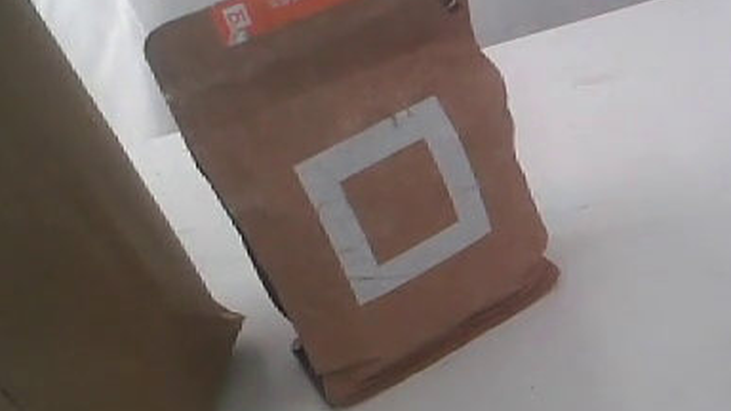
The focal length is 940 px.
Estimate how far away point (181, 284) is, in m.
0.443
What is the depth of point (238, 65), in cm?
35.9
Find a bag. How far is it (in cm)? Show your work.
Pixel: (335, 94)
Edges: (237, 224), (504, 100)
Span in pixels = sqrt((504 - 237)**2 + (224 - 100)**2) = 294 px
True span ~ 12.6 cm
Distance from the camera = focal length * true span / span in pixels = 940 * 12.6 / 294 = 40.3 cm
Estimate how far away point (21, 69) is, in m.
0.369
